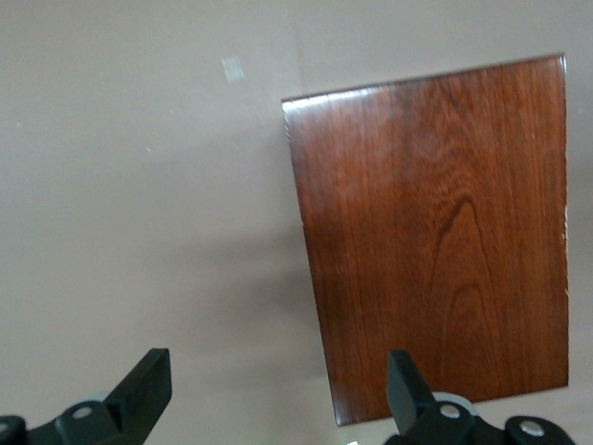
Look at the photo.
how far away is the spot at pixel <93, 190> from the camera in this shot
About 54.4 cm.

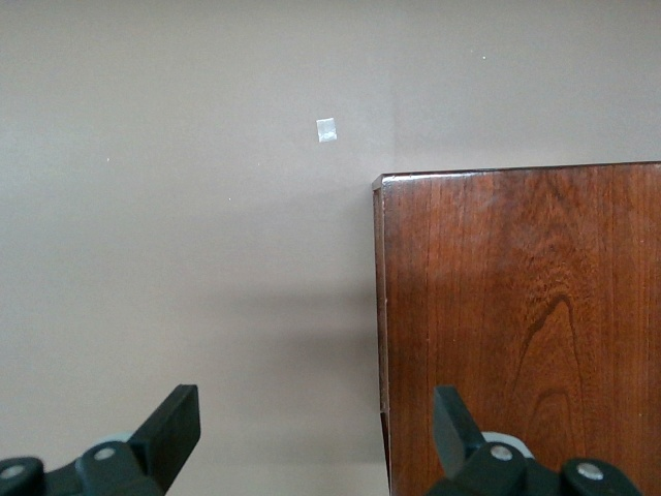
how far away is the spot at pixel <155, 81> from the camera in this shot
About 54.7 cm.

